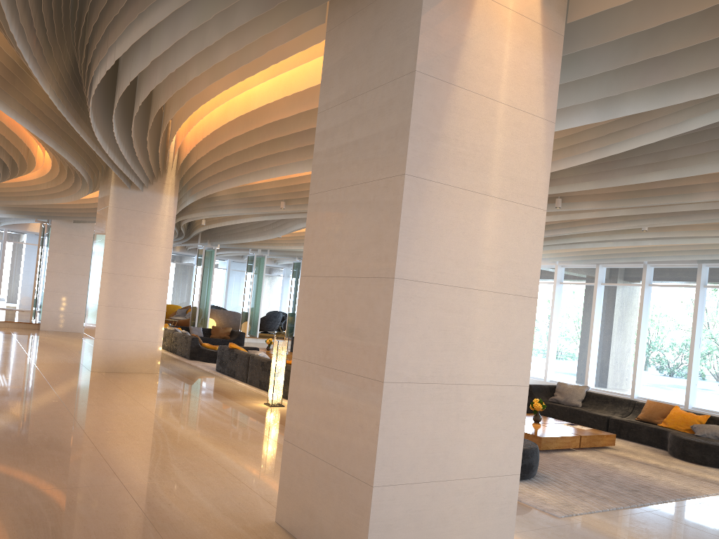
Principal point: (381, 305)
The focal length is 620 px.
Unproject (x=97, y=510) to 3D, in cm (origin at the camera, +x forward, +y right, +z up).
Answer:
(458, -208, -151)

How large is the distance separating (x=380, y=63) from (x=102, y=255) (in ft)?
30.7

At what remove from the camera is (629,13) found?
14.2ft

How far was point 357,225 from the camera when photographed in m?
4.12

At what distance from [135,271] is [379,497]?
971 cm

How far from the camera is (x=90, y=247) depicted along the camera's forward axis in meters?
20.3

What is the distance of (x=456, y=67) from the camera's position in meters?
3.90

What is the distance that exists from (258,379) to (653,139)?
8077 millimetres

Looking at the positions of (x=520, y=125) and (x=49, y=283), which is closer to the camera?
(x=520, y=125)

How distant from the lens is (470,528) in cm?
415

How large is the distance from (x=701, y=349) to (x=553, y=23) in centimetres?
1191

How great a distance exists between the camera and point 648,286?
15314mm

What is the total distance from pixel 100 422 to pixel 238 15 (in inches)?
201

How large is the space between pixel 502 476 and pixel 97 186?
11.6 m

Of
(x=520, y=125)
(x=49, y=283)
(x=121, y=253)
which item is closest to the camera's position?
(x=520, y=125)

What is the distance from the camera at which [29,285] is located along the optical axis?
85.7 ft

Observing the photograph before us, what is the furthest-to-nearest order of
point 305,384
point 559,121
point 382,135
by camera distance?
point 559,121 → point 305,384 → point 382,135

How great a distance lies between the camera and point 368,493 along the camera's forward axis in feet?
12.2

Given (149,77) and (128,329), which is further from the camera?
(128,329)

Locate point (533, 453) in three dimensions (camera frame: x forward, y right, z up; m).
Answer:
(6.76, 1.66, -1.60)

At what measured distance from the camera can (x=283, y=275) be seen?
1280 inches

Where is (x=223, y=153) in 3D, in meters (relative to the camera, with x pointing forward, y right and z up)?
(9.43, -2.39, 2.31)

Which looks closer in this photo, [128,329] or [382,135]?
[382,135]
